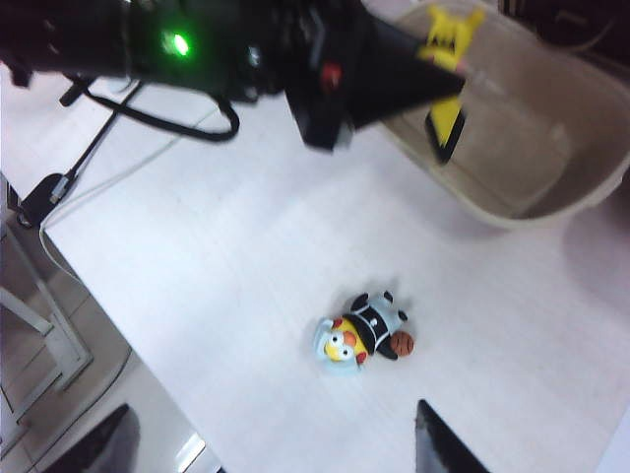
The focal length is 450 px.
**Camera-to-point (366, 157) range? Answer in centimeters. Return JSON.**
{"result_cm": 35.3}

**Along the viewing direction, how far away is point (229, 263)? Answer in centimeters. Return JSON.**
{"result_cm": 36.0}

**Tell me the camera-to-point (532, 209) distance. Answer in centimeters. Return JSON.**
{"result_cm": 29.4}

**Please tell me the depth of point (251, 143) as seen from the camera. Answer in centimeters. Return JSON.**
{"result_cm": 39.6}

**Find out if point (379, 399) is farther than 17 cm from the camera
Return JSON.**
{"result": true}

